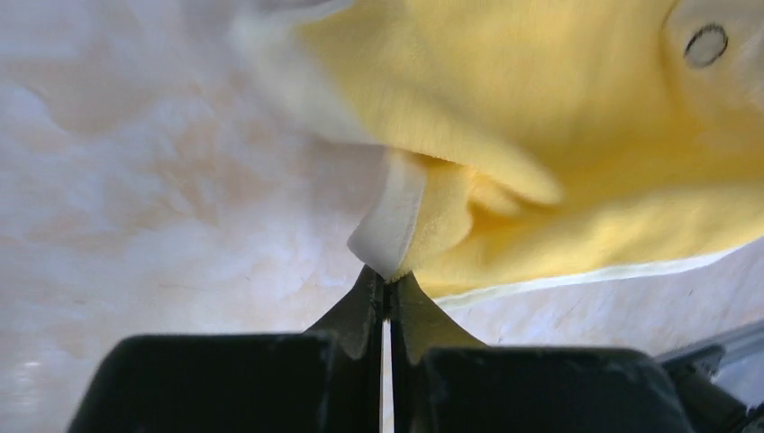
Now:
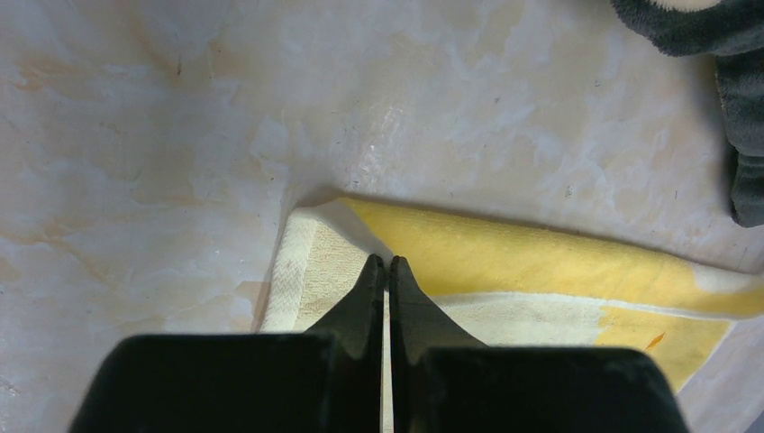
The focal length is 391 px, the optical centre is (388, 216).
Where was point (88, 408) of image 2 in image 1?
on the gripper
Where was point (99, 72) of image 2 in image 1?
out of view
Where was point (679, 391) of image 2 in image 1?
on the gripper
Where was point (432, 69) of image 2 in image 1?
out of view
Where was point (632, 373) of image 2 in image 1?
on the gripper
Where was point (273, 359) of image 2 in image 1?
on the gripper
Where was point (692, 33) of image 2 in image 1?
out of view
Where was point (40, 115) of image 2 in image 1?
out of view
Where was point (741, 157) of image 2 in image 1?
out of view
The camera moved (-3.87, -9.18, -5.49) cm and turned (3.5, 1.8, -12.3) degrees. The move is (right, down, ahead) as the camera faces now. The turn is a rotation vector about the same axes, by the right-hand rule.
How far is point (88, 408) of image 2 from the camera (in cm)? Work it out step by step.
Same point in image 1: it moves with the camera, so can't triangulate
Depth ≈ 3.0 cm
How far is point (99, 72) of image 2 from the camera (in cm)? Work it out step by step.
Same point in image 1: out of view, so can't triangulate
Depth ≈ 12.9 cm
